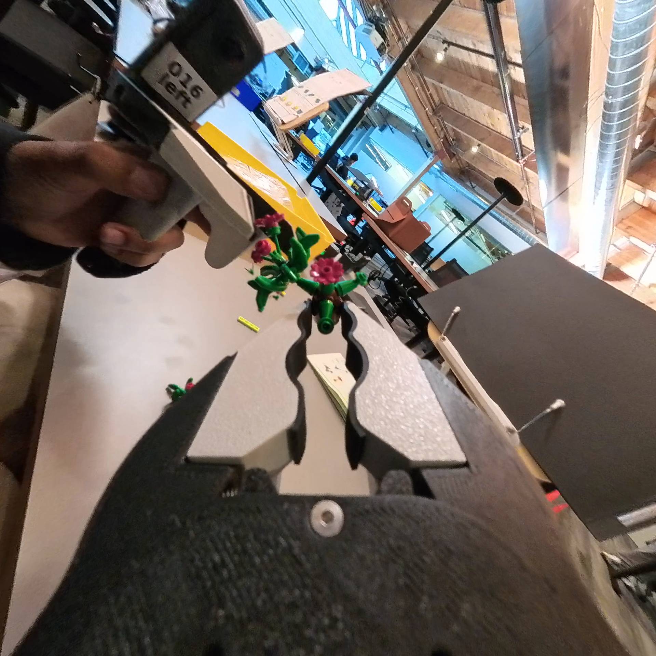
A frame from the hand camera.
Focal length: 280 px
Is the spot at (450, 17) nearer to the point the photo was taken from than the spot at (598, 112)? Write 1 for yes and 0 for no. 0
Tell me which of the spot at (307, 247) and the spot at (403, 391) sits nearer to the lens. The spot at (403, 391) is nearer.
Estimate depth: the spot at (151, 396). 228 mm or so.
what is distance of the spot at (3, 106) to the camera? 1034 mm, roughly.
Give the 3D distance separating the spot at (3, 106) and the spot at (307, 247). About 1700 mm.
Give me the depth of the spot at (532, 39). Depth: 2136 mm.
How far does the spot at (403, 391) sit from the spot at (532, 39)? 3433 mm
